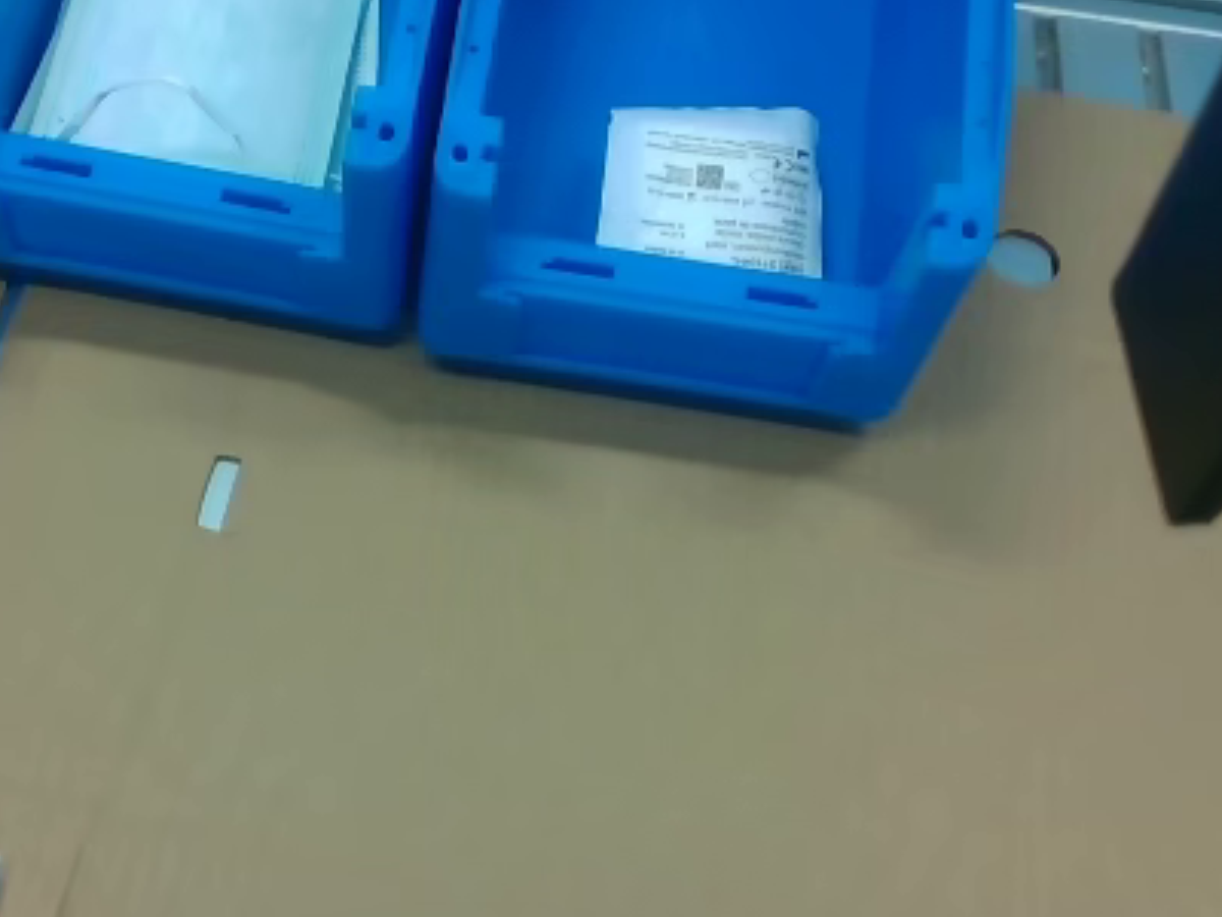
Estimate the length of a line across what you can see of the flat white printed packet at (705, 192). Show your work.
Physical span ≈ 7.0 cm
Opposite edges: (603, 192), (820, 192)
Span in the image = 820 - 603 = 217 px
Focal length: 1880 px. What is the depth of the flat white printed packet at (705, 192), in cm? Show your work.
Distance = focal length * physical span / span in the image = 1880 * 7.0 / 217 = 60.6 cm
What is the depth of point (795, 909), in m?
0.503
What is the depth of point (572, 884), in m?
0.503
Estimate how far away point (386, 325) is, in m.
0.589
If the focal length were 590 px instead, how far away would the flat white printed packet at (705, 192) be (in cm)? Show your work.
Distance = focal length * physical span / span in the image = 590 * 7.0 / 217 = 19.0 cm
